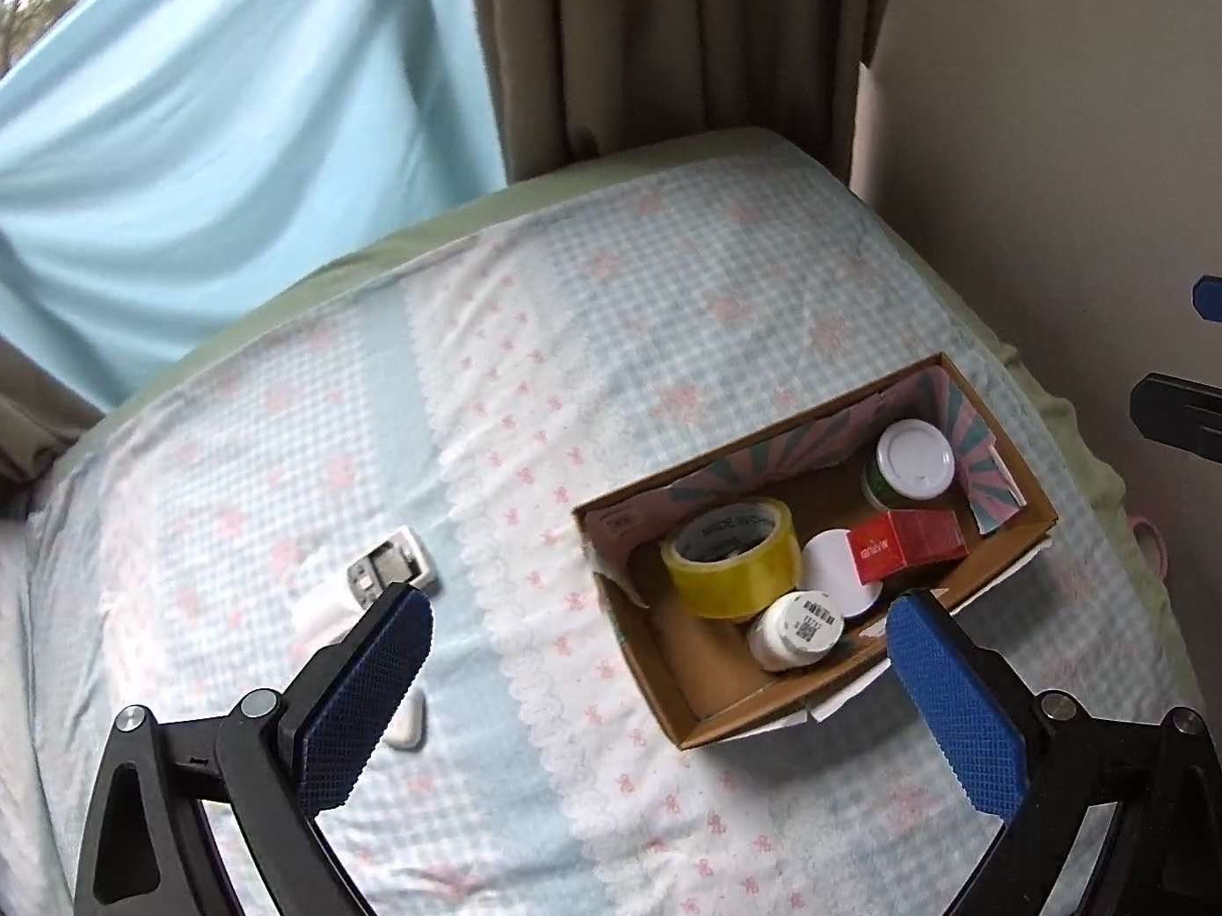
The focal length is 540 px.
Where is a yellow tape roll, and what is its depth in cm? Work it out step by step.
Position in the image: (731, 563)
Edge pixels: (677, 588), (794, 534)
Size in the image = √((794 - 677)² + (588 - 534)²) = 129 px
Actual size ≈ 8.8 cm
Distance = focal length · actual size / size in the image = 540 · 8.8 / 129 = 36.8 cm
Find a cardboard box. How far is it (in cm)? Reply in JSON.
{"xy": [697, 673], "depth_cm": 38.5}
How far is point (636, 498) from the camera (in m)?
0.370
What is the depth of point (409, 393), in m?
0.529
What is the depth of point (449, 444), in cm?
49.8
